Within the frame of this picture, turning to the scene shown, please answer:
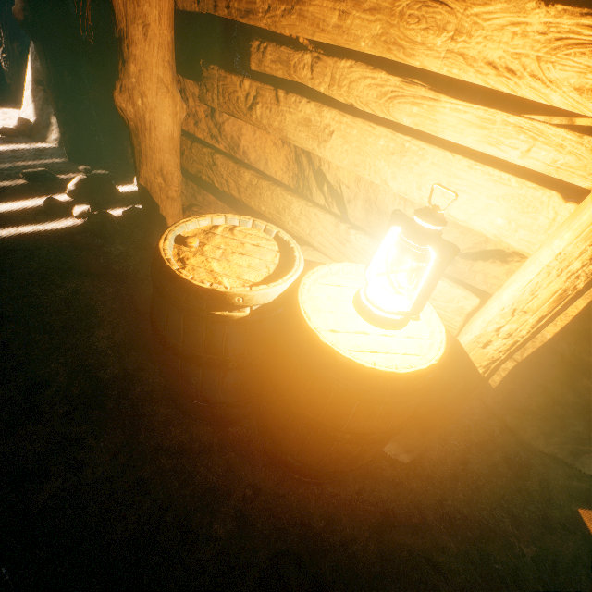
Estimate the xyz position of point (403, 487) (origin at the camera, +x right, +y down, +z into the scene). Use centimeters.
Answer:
(63, 113, 174)

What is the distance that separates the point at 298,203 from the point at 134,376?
4.74 ft

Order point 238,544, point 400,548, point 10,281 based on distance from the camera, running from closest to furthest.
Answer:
point 238,544
point 400,548
point 10,281

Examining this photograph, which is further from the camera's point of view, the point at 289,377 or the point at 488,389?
the point at 488,389

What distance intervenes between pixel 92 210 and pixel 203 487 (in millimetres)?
2832

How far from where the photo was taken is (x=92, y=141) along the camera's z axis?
3.49 meters

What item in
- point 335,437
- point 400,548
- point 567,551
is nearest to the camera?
point 335,437

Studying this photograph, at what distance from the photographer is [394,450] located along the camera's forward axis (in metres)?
1.83

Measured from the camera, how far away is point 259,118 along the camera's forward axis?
185cm

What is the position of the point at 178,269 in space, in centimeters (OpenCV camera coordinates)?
(-43, -10, 108)

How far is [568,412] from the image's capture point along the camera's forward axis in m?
1.87

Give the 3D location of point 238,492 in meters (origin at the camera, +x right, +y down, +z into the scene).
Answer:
(-0.30, 1.02, 1.53)

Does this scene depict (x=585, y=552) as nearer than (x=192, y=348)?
No

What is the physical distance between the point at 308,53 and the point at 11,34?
15.7 ft

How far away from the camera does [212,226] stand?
1411mm

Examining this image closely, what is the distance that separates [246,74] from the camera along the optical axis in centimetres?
229

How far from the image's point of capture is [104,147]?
3857 millimetres

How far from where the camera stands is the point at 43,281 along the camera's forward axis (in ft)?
6.82

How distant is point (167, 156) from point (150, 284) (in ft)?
3.32

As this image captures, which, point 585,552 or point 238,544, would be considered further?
point 585,552

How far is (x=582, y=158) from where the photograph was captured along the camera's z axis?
105 cm

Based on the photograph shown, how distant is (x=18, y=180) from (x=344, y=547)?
4.26 metres

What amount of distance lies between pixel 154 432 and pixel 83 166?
132 inches
